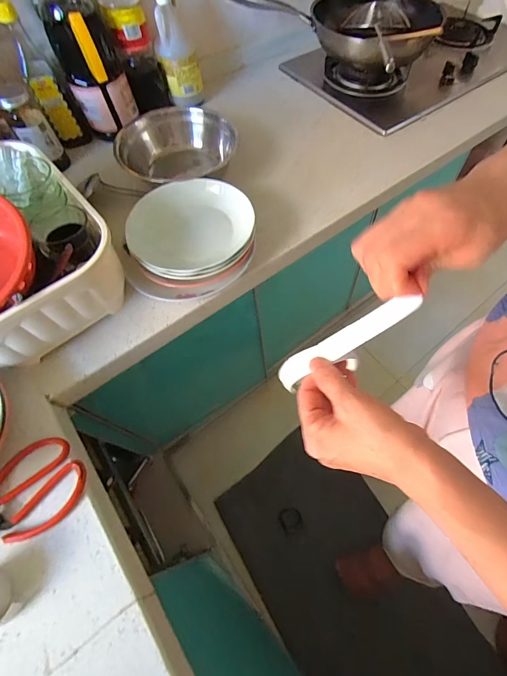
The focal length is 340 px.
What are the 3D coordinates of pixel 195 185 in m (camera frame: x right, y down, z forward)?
(-0.095, -0.270, 0.583)

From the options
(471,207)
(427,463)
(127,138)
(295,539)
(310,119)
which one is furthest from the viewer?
(295,539)

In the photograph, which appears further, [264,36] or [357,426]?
[264,36]

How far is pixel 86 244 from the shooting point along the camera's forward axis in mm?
524

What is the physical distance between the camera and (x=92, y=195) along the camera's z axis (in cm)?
63.4

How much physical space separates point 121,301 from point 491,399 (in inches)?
20.20

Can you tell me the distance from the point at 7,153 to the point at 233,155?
365mm

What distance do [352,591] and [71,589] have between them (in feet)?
2.842

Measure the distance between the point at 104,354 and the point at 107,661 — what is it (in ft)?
1.122

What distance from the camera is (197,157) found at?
0.715 m

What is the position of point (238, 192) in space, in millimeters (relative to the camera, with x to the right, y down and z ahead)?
(-20, -257, 574)

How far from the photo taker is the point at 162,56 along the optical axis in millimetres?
708

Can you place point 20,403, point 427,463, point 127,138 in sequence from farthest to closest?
point 127,138
point 20,403
point 427,463

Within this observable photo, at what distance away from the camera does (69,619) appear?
419mm

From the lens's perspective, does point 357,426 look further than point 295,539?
No

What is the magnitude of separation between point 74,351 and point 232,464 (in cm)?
76.6

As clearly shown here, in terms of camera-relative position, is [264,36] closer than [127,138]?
No

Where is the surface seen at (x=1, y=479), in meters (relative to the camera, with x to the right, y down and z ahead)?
(-0.299, 0.165, 0.481)

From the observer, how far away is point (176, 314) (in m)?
0.565

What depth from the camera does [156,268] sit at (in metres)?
0.526

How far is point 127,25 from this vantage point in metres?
0.626

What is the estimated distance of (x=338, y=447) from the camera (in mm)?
244

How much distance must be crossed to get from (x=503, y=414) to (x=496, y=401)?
0.043ft
